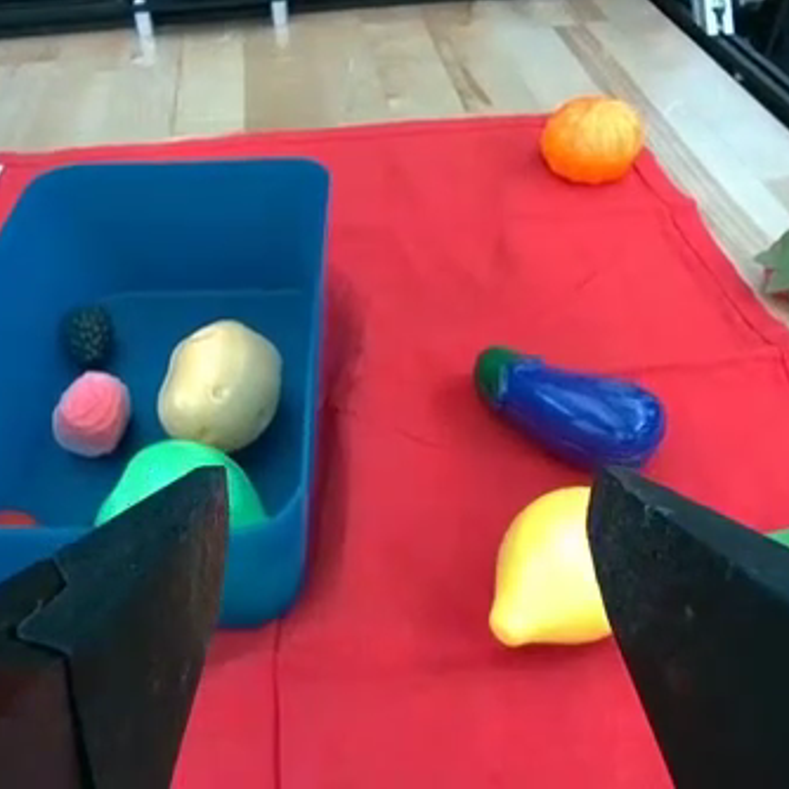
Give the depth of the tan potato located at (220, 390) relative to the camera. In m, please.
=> Its depth is about 0.271 m.
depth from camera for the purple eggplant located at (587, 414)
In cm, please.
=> Roughly 26.7 cm from the viewpoint.
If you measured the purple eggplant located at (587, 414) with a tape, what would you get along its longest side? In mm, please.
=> Roughly 67 mm.
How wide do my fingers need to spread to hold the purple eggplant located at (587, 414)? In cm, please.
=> Somewhere near 3.0 cm.
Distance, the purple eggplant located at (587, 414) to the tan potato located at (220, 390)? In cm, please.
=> About 12.9 cm.
